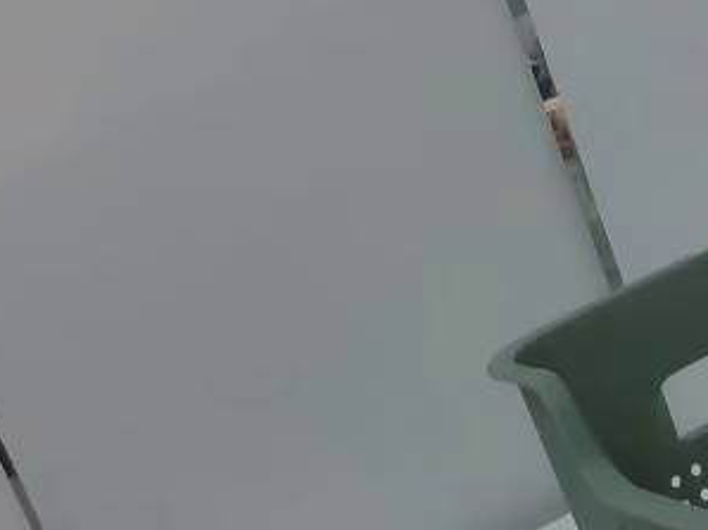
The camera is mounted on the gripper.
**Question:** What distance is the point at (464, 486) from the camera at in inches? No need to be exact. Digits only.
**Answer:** 36

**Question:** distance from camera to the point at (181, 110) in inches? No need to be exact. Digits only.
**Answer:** 34

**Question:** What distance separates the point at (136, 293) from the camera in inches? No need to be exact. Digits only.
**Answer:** 34

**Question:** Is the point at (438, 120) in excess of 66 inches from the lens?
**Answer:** no

